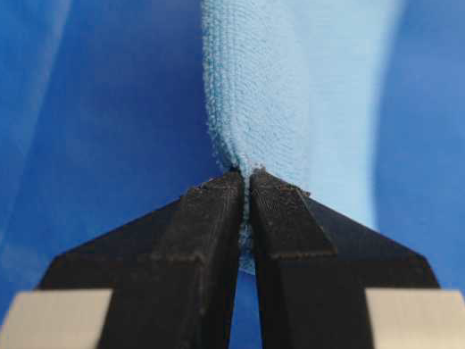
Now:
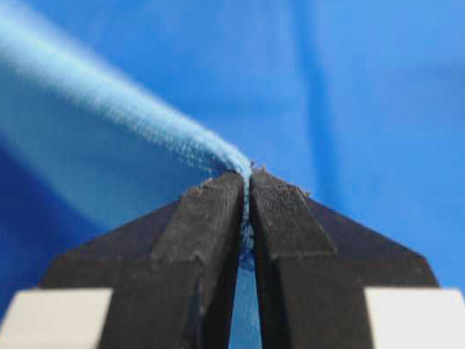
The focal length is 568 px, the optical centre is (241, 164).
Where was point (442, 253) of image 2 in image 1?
out of view
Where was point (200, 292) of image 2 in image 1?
on the gripper
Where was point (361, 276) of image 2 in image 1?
on the gripper
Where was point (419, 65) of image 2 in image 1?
out of view
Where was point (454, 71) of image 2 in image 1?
out of view
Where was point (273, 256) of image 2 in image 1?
on the gripper
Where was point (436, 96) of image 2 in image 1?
out of view
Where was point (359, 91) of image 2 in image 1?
out of view
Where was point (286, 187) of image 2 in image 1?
on the gripper
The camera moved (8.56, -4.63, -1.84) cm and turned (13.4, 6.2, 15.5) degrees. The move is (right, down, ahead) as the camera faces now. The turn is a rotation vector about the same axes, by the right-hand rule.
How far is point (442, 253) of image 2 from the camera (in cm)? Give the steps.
Match in image 1: out of view, so can't triangulate
Estimated depth ≈ 34.0 cm
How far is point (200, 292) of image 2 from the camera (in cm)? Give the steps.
Match in image 1: it moves with the camera, so can't triangulate
Estimated depth ≈ 9.1 cm
